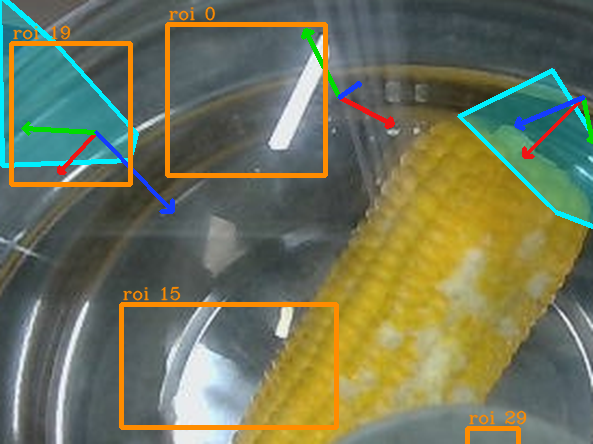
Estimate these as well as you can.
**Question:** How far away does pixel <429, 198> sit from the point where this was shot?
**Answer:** 0.239 m

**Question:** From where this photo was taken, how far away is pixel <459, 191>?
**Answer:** 0.237 m

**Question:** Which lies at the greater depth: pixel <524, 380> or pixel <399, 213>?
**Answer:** Pixel <524, 380>

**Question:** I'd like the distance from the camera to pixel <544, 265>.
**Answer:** 0.237 m

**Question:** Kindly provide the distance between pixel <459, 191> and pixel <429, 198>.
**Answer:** 0.007 m

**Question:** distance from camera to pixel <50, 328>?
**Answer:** 0.250 m

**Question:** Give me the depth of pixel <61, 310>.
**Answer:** 0.251 m

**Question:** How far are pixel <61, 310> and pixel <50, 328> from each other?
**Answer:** 0.005 m

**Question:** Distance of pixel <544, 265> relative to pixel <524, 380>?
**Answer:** 0.070 m

